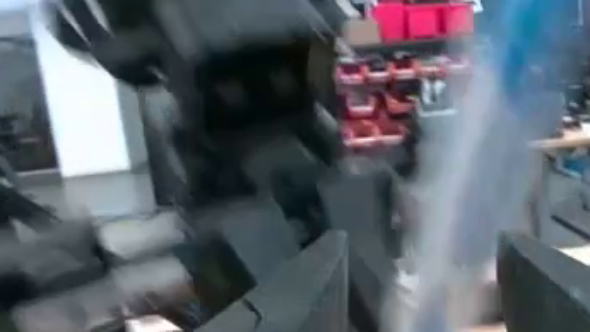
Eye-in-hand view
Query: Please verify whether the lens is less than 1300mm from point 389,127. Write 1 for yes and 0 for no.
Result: 0
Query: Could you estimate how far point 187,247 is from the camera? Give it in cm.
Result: The depth is 17.9cm.
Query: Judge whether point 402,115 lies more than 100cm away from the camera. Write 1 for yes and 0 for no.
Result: 1
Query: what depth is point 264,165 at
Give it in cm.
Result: Estimated at 20.4cm.
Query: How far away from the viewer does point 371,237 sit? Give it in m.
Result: 0.179m from the camera.
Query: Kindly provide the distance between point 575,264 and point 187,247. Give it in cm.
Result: 12.4cm or so.
